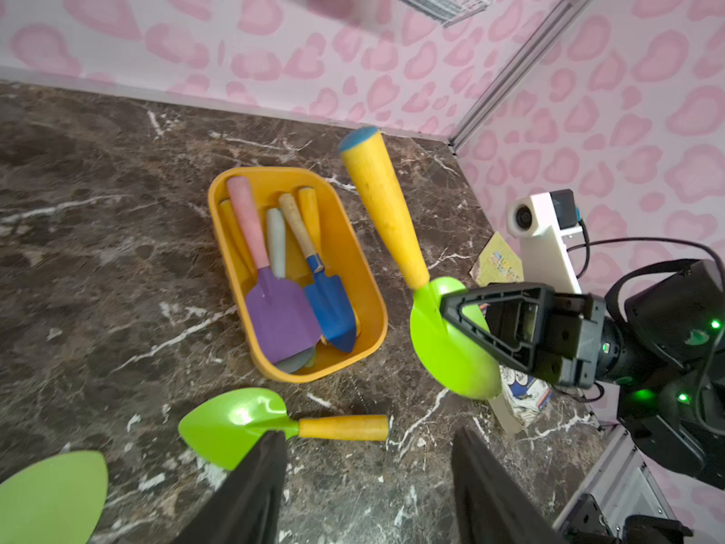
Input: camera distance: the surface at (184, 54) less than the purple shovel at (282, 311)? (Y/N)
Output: N
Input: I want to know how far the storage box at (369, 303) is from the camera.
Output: 0.39 meters
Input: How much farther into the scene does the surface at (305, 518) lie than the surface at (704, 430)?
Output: 0.08 meters
